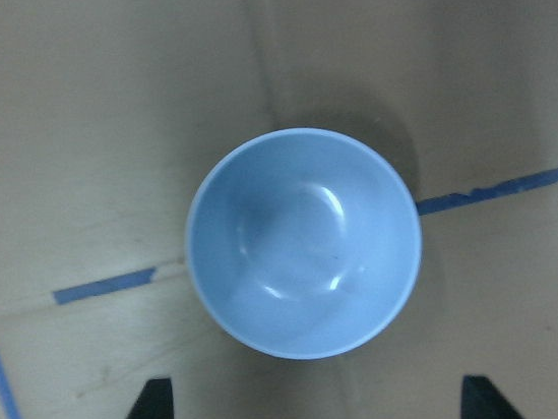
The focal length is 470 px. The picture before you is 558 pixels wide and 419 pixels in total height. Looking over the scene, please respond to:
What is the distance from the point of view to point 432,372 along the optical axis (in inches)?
13.58

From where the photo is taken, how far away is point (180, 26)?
305 mm

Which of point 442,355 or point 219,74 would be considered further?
point 442,355

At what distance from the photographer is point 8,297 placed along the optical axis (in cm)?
32.8

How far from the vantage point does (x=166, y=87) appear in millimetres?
311

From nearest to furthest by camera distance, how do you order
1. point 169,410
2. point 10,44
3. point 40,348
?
point 169,410
point 10,44
point 40,348

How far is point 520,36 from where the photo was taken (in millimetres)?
312

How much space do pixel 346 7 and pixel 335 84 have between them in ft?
0.162

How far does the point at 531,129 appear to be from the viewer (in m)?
0.321

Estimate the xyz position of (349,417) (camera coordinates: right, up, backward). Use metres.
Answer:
(0.052, -0.154, -0.348)

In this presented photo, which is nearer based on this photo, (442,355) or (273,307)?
(273,307)

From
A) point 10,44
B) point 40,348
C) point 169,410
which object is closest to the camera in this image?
point 169,410

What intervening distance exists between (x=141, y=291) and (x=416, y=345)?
20.1 cm

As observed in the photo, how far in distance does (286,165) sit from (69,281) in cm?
17.1

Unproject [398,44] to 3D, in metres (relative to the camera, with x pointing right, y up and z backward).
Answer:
(0.079, 0.110, -0.311)

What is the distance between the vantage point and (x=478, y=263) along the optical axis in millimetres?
334

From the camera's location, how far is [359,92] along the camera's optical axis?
31.5 cm

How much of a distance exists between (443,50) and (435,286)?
0.534 ft

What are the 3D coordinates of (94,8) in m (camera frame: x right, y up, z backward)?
(-0.119, 0.129, -0.302)

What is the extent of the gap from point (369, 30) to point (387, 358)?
23.0 cm

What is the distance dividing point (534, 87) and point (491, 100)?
0.030 m

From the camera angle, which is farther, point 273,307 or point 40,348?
point 40,348

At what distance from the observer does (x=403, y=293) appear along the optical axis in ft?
0.911
